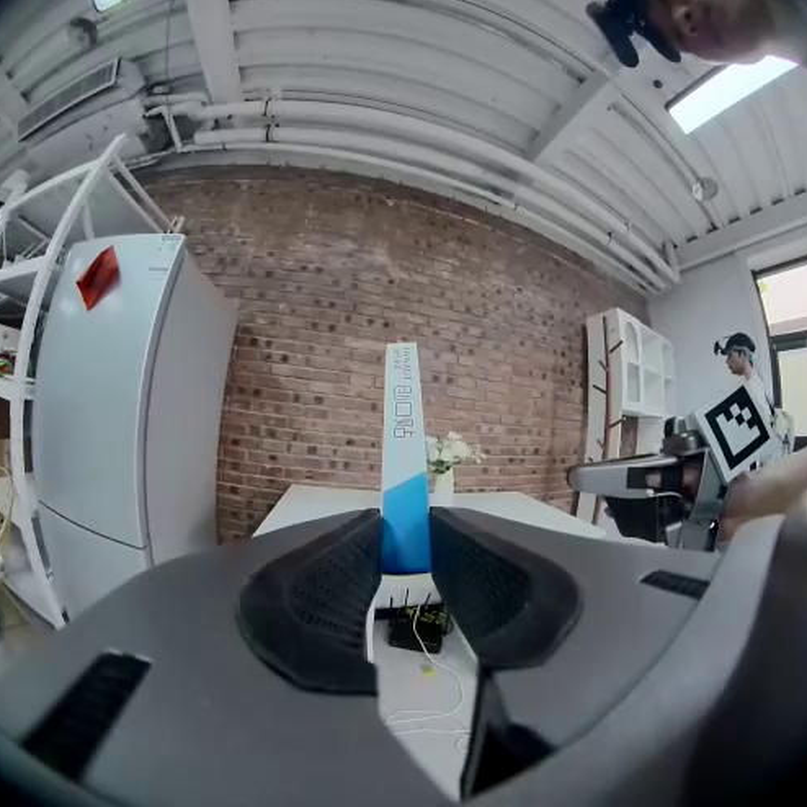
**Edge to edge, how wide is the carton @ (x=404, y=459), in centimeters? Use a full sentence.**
The width across the carton @ (x=404, y=459) works out to 2.2 cm.

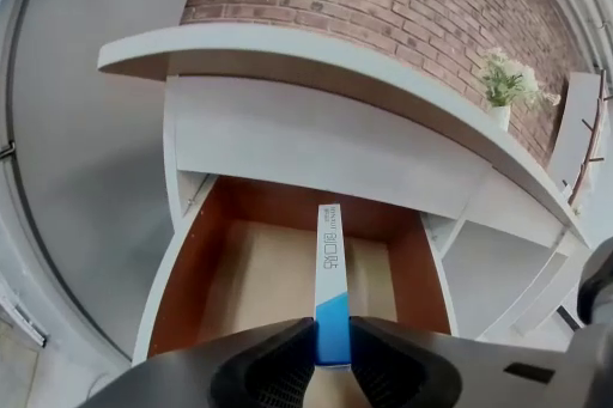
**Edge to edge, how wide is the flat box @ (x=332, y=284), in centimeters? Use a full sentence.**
The width across the flat box @ (x=332, y=284) works out to 2.2 cm.

